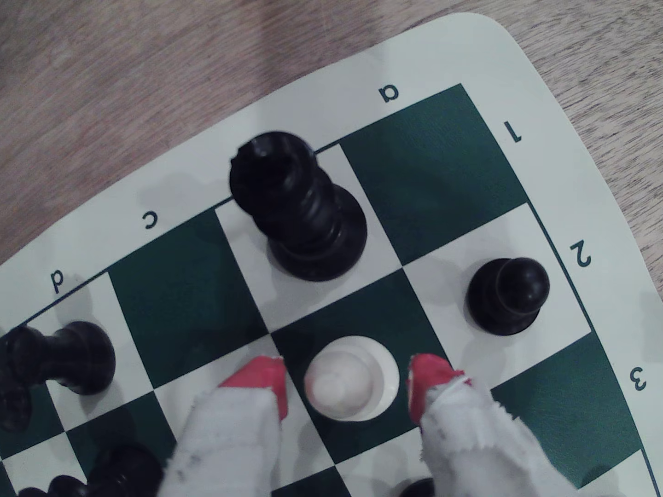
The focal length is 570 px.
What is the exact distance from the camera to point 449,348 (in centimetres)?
14.1

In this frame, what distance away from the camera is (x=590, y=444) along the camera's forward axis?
0.130 metres

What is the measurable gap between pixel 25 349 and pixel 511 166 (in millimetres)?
137

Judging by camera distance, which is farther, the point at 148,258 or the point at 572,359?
the point at 148,258

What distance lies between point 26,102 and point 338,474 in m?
0.168

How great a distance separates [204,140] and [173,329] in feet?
0.181

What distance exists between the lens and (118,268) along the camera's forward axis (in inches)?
6.18

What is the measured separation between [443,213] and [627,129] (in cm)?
6.3

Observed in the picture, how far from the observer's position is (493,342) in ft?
0.458

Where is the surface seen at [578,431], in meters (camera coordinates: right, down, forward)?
(0.065, 0.049, 0.132)

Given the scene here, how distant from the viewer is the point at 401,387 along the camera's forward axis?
5.48 inches

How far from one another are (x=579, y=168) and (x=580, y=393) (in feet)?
0.203

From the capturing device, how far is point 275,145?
9.3cm

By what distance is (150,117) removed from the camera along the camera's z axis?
16.5 cm

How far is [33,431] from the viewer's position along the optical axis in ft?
0.499

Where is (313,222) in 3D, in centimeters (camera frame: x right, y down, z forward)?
(-0.4, -0.5, 11.5)

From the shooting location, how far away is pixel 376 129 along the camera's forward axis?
0.503ft

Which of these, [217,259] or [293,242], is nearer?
[293,242]

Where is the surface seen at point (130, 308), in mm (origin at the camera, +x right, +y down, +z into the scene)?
(-58, 17, 154)

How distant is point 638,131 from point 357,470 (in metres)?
0.126
